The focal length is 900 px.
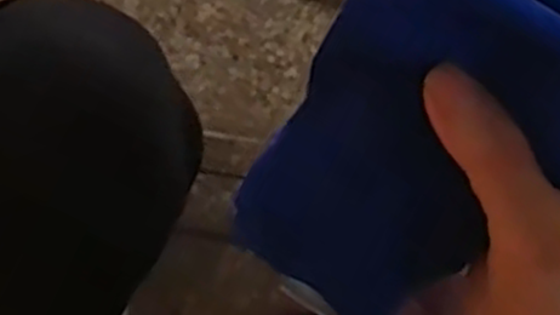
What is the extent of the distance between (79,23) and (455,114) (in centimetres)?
26.1

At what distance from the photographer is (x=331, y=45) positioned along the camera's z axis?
0.911ft

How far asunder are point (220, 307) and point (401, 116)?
60.9 centimetres

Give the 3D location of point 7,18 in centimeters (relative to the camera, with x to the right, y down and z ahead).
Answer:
(-13.8, -7.1, 46.6)

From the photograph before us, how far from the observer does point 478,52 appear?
0.855 ft

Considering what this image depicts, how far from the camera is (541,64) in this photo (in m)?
0.25

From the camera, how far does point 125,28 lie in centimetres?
47.5

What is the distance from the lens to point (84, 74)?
1.628ft

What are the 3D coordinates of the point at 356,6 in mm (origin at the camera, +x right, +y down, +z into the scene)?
(23, -45, 265)

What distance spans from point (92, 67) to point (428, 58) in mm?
266

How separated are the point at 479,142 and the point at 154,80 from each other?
0.26 metres

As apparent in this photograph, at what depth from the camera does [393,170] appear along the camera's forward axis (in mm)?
298

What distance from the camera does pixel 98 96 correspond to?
50.7 cm

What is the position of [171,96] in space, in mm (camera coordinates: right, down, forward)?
(-59, -34, 497)

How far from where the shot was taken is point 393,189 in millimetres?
302

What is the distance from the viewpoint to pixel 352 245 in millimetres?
324
